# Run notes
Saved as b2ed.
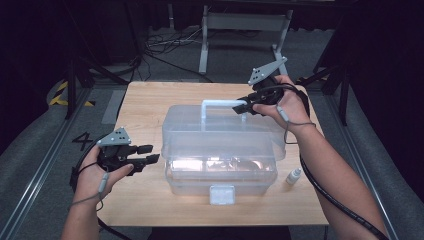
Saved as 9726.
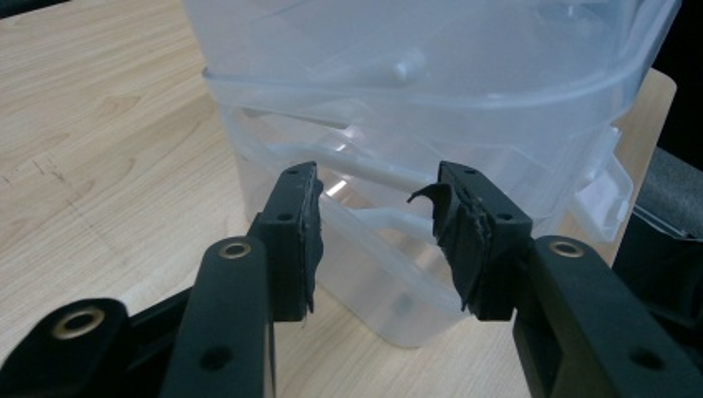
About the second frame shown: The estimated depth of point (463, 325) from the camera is 0.253 meters.
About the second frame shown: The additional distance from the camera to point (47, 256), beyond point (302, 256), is 0.157 meters.
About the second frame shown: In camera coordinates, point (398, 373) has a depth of 0.227 meters.
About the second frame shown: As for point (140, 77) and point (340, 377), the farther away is point (140, 77).
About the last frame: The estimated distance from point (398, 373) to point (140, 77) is 0.350 meters.
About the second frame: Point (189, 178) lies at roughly 0.289 meters from the camera.
